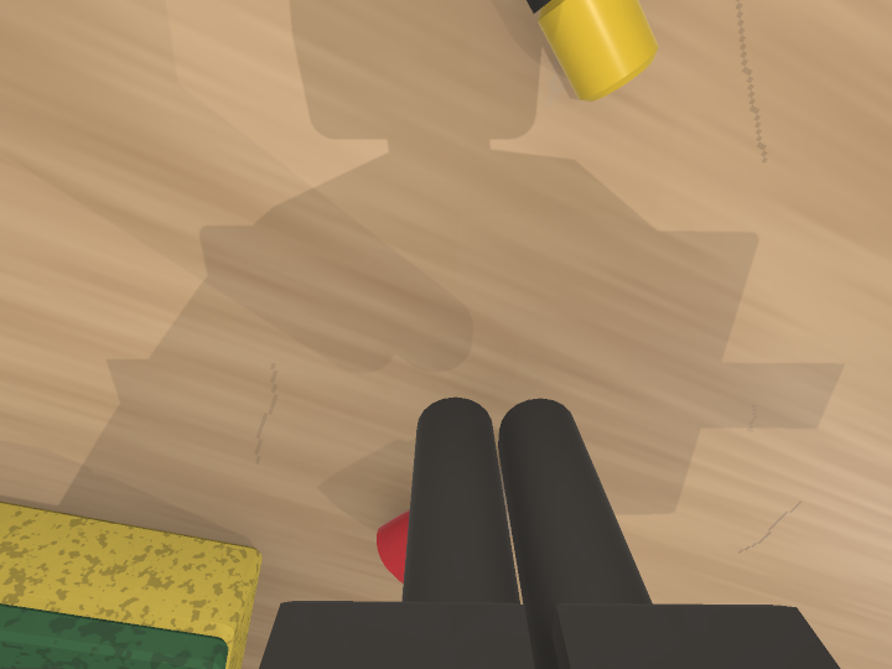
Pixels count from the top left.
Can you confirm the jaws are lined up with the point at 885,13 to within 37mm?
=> No.
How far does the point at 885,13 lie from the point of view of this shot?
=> 70mm.
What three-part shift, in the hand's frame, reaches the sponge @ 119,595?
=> Left 73mm, down 34mm and back 5mm.
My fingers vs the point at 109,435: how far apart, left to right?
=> Left 78mm.
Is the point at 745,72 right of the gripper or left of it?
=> Right.
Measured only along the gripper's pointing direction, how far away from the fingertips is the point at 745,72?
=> 11mm.
